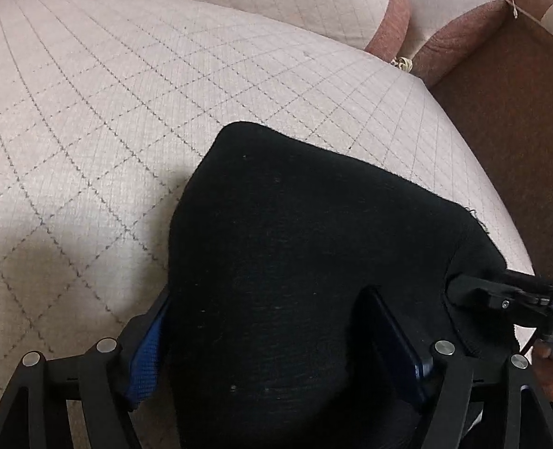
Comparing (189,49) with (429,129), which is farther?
(429,129)

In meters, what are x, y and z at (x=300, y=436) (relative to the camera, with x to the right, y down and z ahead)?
(0.008, 0.067, 0.072)

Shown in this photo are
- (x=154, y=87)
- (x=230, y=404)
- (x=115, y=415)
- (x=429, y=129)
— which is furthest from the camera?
(x=429, y=129)

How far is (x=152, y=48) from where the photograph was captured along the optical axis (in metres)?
0.211

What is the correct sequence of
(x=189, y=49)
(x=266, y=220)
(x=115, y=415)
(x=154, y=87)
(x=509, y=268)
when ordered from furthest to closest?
1. (x=509, y=268)
2. (x=189, y=49)
3. (x=154, y=87)
4. (x=266, y=220)
5. (x=115, y=415)

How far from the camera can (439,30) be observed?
0.467 metres

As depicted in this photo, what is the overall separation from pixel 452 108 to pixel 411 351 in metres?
0.695

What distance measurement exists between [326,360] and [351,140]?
210 millimetres

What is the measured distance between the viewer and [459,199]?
0.991 ft

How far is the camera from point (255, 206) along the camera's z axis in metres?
0.092

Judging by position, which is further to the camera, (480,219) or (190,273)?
(480,219)

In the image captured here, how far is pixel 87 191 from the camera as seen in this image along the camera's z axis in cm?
12.6

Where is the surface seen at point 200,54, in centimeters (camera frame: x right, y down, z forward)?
(-7.3, -16.2, 23.2)

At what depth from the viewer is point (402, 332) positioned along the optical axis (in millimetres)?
79

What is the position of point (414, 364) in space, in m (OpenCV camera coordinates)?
(0.038, 0.039, 0.066)

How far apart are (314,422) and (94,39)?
1.056 ft

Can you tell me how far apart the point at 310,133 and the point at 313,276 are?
0.542 ft

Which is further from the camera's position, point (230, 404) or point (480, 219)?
point (480, 219)

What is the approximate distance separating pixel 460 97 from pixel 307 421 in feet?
2.401

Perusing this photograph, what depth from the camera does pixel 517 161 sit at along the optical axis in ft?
1.362

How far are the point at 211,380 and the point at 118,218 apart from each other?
9.4 cm

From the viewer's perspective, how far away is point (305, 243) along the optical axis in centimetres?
9.7

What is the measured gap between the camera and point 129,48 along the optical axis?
0.655ft
